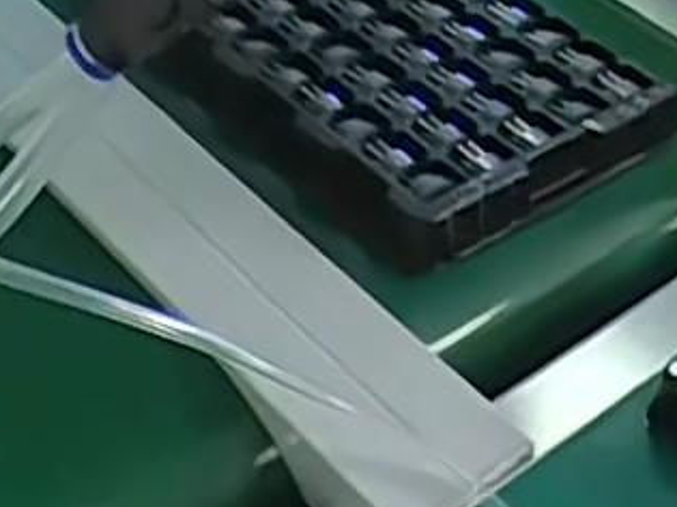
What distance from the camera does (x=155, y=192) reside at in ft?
2.266

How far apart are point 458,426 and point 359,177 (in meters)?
0.163

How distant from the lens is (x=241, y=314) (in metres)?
0.629

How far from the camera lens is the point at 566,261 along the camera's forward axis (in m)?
0.820

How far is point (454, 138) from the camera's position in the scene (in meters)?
0.702

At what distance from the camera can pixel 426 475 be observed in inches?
21.74

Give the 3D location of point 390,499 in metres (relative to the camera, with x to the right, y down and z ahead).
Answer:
(0.022, 0.109, 0.545)

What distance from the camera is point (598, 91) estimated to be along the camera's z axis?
28.78 inches

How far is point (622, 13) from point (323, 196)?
28.0 centimetres

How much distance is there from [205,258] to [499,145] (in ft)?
0.579

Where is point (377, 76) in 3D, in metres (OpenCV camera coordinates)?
(0.024, -0.105, 0.749)

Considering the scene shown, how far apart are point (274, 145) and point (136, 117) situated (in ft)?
0.280

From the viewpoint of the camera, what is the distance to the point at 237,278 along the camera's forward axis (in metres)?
0.645

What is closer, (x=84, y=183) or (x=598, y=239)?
(x=84, y=183)

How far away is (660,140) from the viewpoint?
0.728m

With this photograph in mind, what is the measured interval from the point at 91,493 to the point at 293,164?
0.205 metres

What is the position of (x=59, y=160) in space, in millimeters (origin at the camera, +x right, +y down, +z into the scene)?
(-149, -49, 701)

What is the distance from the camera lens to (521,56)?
29.82 inches

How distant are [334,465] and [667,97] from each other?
1.024 feet

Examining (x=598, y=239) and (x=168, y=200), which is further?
(x=598, y=239)
